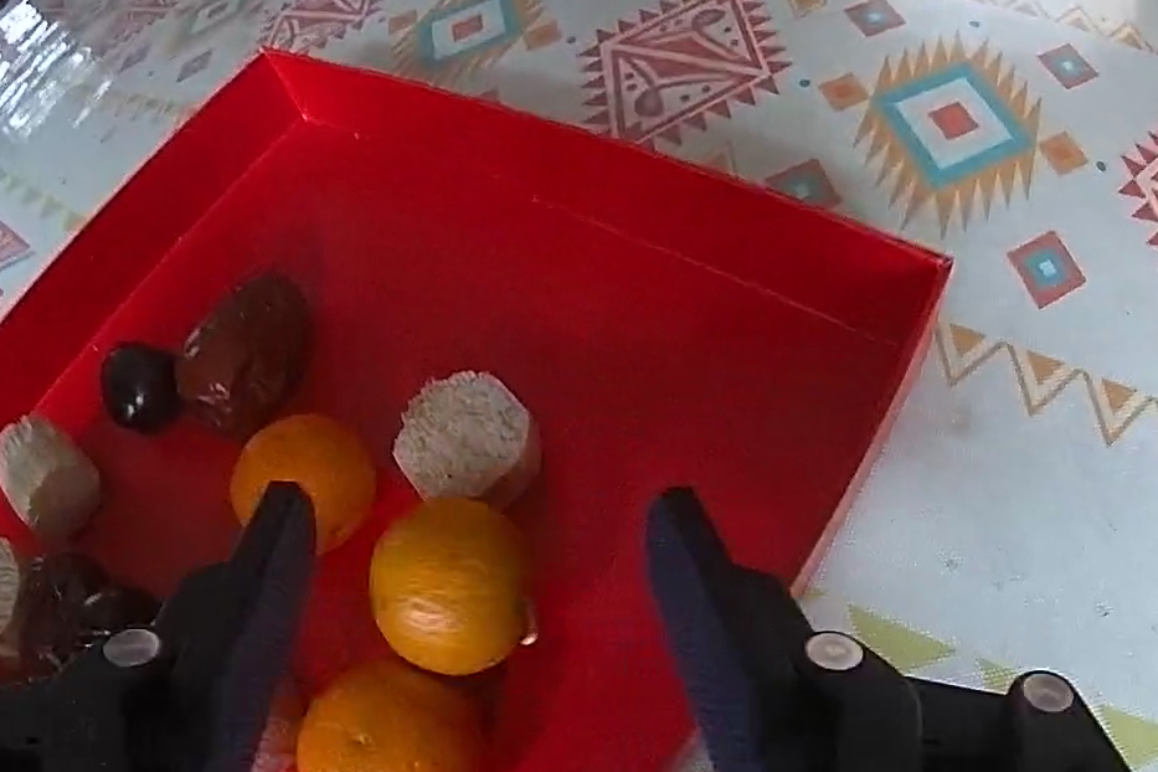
1. i need the depth for the red tray at column 613, row 204
No need to be exact.
192 millimetres
2. i need the depth for the orange at column 448, row 601
No need to be exact.
129 millimetres
3. The orange at column 448, row 601 — how wide is it in reality? No need to be exact.
30 millimetres
